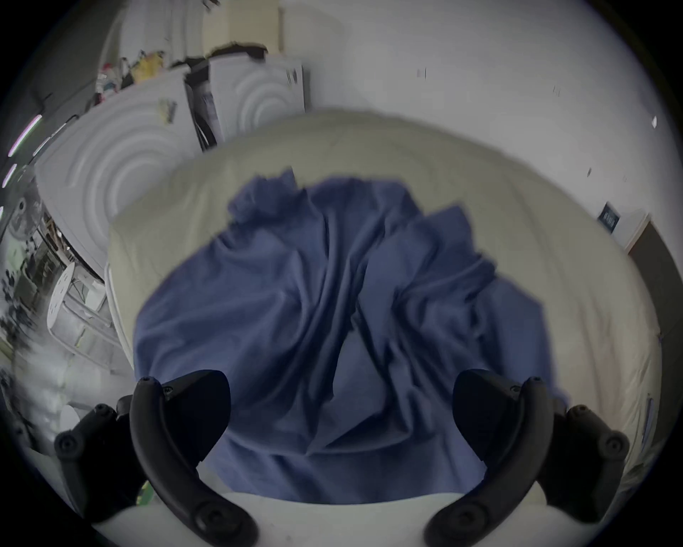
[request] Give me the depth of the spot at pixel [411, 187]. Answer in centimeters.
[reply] 21.8 cm
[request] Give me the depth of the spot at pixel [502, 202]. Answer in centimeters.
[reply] 21.3 cm
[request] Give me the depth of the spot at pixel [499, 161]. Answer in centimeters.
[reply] 29.4 cm
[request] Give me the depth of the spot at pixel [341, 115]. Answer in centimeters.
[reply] 37.7 cm
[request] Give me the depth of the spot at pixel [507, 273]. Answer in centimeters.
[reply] 15.4 cm
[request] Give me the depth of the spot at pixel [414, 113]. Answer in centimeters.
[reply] 42.8 cm
